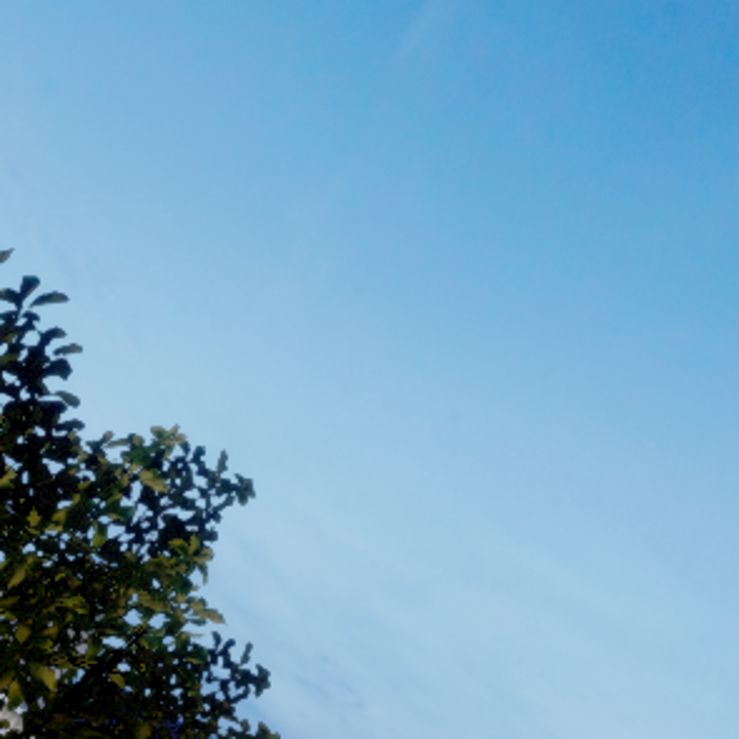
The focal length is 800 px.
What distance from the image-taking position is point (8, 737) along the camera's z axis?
529 centimetres

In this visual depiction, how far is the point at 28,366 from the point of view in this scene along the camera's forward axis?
15.5 feet

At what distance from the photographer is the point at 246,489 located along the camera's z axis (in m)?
8.02

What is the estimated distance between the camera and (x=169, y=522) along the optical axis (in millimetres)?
6824

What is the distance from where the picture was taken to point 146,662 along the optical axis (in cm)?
544

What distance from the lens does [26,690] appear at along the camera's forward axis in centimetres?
509

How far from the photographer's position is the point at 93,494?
6.90 m
